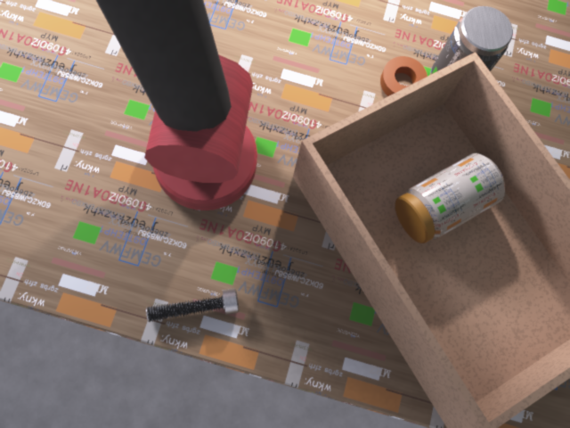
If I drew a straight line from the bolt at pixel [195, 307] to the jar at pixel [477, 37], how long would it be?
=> approx. 0.495 m
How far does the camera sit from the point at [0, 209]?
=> approx. 0.773 m
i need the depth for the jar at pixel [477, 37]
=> approx. 0.761 m
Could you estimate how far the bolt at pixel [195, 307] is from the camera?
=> approx. 0.734 m
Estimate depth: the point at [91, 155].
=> approx. 0.805 m
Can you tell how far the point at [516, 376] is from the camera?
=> approx. 0.751 m
